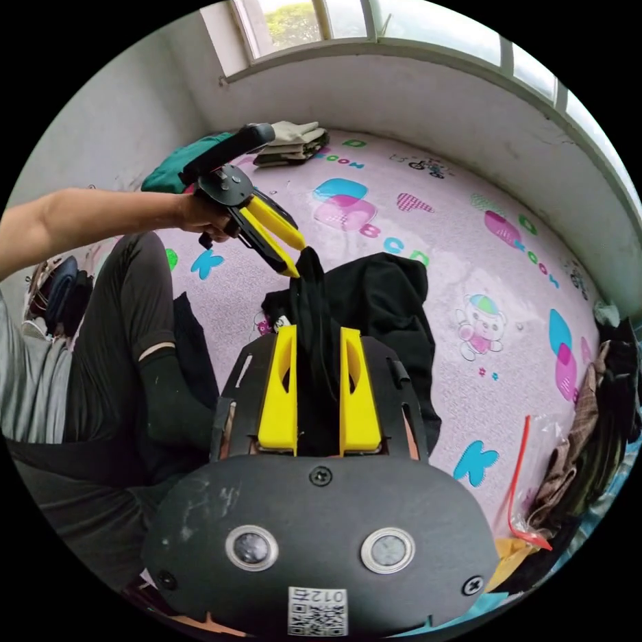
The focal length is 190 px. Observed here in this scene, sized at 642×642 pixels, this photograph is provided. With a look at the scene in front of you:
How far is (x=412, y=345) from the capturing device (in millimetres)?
241

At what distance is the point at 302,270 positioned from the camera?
12.48 inches

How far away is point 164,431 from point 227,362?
17.6cm

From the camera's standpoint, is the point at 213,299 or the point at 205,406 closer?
the point at 205,406

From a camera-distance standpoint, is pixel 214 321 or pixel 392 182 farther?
pixel 392 182

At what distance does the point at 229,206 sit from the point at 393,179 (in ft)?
1.772

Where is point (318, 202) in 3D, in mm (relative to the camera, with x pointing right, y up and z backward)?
(-6, 318, -463)

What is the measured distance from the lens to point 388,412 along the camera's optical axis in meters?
0.067

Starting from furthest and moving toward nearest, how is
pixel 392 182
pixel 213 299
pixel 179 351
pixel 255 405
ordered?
pixel 392 182, pixel 213 299, pixel 179 351, pixel 255 405

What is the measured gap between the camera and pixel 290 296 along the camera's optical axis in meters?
0.315

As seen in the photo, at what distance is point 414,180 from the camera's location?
46.8cm

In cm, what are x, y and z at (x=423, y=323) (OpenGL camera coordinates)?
(16.7, -0.4, -28.7)

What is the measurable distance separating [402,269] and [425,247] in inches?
4.72

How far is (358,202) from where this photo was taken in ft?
1.464

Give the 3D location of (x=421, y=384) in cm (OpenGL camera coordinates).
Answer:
(14.2, -8.8, -24.1)

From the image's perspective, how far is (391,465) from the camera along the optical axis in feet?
0.145

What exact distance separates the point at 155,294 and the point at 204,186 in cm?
29.6

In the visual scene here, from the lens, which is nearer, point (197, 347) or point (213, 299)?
point (197, 347)

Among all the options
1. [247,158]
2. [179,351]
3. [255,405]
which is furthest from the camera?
[247,158]

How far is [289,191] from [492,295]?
23.59 inches

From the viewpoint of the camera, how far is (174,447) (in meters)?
0.239

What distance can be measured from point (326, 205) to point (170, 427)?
1.923 feet

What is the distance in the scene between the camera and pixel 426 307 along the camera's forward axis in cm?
32.6
